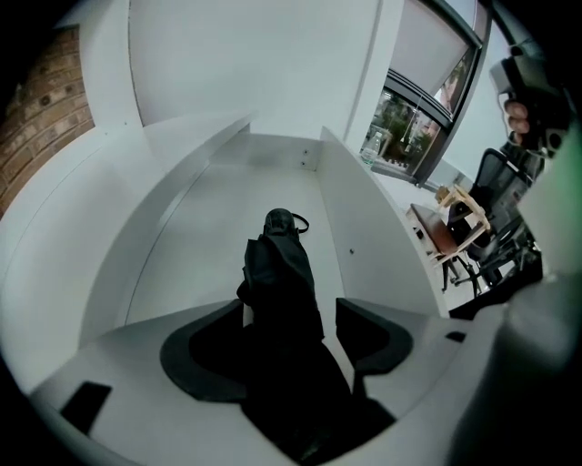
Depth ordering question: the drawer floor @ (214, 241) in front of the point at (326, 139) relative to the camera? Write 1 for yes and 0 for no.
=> 1
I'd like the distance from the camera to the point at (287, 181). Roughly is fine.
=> Around 0.29 m.
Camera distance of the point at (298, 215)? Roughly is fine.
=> Around 0.23 m.
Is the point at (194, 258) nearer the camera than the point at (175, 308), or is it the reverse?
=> The point at (175, 308).
